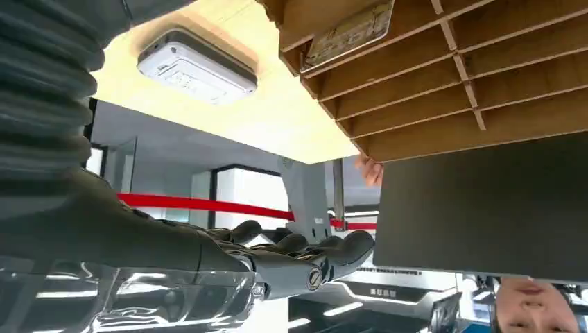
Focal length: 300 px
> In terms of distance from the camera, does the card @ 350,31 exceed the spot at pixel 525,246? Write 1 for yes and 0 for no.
0
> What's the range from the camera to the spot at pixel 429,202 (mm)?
303 mm.
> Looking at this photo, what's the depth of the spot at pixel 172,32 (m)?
0.304 m.
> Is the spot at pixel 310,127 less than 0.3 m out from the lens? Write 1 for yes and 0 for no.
0
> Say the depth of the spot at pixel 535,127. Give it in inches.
8.2 in.
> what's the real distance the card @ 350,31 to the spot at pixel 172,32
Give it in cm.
21.6 cm.
